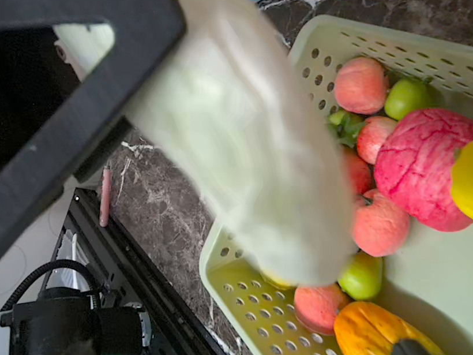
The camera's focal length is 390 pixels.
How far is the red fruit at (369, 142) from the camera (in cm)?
26.6
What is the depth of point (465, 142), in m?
0.21
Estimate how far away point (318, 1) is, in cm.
38.6
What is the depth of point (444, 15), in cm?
29.5
